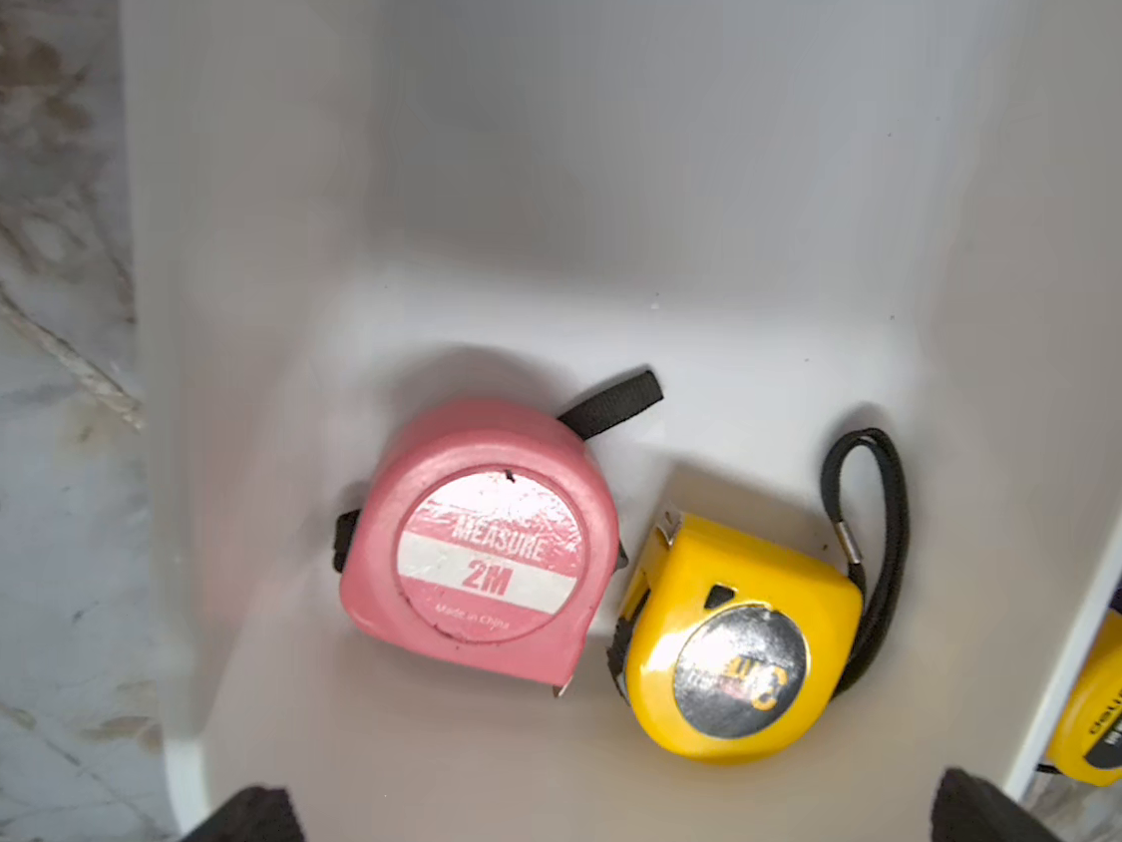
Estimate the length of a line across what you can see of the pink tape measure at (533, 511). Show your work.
True size: about 5.4 cm
Opposite edges: (378, 467), (619, 536)
Size in the image = sqrt((619 - 378)^2 + (536 - 467)^2) = 251 px
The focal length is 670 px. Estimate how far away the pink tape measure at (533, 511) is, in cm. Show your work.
Depth = focal length * true size / size in the image = 670 * 5.4 / 251 = 14.4 cm
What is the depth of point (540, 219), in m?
0.150
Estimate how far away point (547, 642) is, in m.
0.161
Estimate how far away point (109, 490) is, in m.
0.156
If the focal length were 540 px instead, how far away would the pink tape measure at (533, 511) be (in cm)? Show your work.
Depth = focal length * true size / size in the image = 540 * 5.4 / 251 = 11.6 cm
